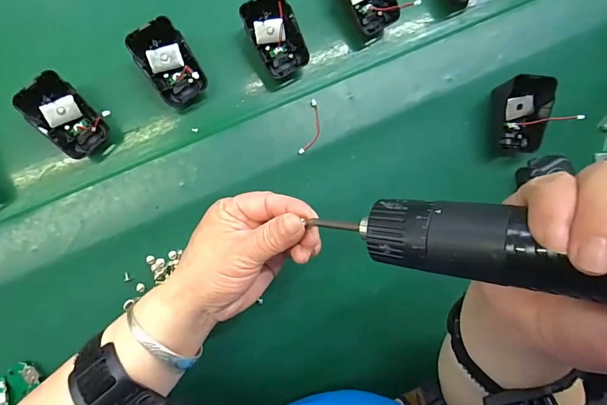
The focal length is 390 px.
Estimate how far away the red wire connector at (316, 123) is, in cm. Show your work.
Endpoints: (314, 99), (300, 155)
Actual size ~ 5.4 cm
Apparent size = sqrt((314 - 300)**2 + (155 - 99)**2) = 58 px
Depth = focal length * actual size / apparent size = 390 * 5.4 / 58 = 36.3 cm
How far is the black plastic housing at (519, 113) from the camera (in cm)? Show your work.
Endpoints: (524, 74), (524, 153)
Actual size ~ 7.5 cm
Apparent size = 153 - 74 = 79 px
Depth = focal length * actual size / apparent size = 390 * 7.5 / 79 = 37.0 cm
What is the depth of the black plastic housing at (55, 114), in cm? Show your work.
Endpoints: (30, 83), (100, 152)
Actual size ~ 8.5 cm
Apparent size = sqrt((100 - 30)**2 + (152 - 83)**2) = 98 px
Depth = focal length * actual size / apparent size = 390 * 8.5 / 98 = 33.8 cm
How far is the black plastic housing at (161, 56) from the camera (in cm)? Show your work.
Endpoints: (144, 25), (193, 103)
Actual size ~ 8.3 cm
Apparent size = sqrt((193 - 144)**2 + (103 - 25)**2) = 92 px
Depth = focal length * actual size / apparent size = 390 * 8.3 / 92 = 35.2 cm
